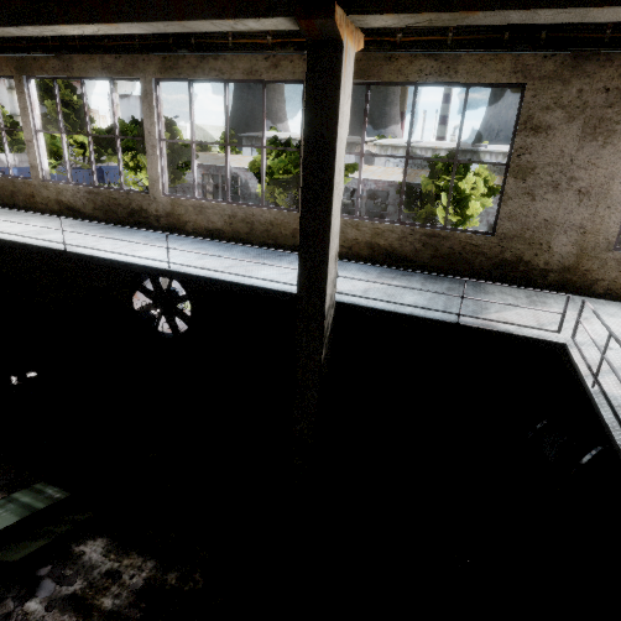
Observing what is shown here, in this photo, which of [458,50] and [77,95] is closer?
[458,50]

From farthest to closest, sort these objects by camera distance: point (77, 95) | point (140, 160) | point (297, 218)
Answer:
point (77, 95)
point (140, 160)
point (297, 218)

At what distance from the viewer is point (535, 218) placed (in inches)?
278

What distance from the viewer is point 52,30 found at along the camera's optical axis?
6.20 meters

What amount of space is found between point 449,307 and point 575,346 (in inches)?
71.5

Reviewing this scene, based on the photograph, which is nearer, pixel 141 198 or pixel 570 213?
pixel 570 213

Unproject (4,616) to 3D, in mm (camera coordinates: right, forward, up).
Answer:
(-4192, 5831, -4181)

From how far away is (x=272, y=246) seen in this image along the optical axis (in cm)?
927

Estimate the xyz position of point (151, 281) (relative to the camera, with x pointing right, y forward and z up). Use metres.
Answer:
(-4.32, 10.97, 0.83)

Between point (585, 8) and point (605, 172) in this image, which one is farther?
point (605, 172)

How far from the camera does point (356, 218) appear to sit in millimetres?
8365

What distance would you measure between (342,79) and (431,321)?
3.51 m

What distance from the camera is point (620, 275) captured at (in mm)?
6864

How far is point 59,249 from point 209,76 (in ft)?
15.8

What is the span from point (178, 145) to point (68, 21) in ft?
78.6

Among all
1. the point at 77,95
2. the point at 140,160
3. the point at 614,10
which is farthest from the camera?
the point at 77,95

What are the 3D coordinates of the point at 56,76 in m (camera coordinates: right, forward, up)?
(-6.34, 9.92, 5.89)

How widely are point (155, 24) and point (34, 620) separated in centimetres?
837

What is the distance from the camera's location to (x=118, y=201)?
10502 mm

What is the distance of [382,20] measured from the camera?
4.49 meters

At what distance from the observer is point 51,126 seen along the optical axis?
3142cm

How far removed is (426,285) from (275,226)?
3.74 meters

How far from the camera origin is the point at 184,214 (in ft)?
32.4
